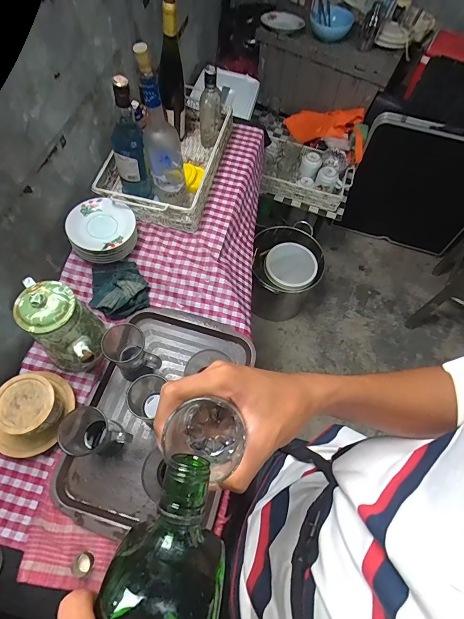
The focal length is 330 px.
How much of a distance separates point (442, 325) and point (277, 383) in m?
1.718

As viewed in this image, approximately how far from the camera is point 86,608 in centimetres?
15.7

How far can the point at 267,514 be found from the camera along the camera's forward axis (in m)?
0.435

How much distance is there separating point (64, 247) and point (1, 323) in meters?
0.228

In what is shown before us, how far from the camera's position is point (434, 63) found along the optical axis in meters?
1.157

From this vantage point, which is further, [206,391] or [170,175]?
[170,175]

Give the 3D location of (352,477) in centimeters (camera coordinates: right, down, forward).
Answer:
(12.5, 17.4, 34.3)

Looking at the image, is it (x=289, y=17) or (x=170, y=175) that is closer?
(x=170, y=175)

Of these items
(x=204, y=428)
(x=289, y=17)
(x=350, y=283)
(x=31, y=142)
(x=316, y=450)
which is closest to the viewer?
(x=204, y=428)

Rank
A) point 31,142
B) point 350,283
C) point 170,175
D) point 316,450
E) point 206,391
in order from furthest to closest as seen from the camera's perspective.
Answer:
point 350,283
point 170,175
point 31,142
point 316,450
point 206,391

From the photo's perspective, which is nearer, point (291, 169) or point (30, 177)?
point (30, 177)

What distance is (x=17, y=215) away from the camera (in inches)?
24.51

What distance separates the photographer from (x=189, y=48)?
130.1 cm

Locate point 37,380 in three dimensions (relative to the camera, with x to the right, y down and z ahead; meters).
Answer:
(-0.348, 0.127, 0.592)

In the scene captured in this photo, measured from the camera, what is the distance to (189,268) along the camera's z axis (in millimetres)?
796

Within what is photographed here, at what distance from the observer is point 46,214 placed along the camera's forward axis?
714 millimetres

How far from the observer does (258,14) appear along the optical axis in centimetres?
131.3

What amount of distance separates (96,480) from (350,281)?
149.3cm

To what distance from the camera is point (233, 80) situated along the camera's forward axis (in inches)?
50.32

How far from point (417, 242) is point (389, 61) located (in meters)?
0.906

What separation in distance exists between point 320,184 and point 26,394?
1.230 metres

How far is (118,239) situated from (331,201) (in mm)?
937

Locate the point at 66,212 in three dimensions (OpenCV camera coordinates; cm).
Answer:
(-38.0, -22.4, 76.1)
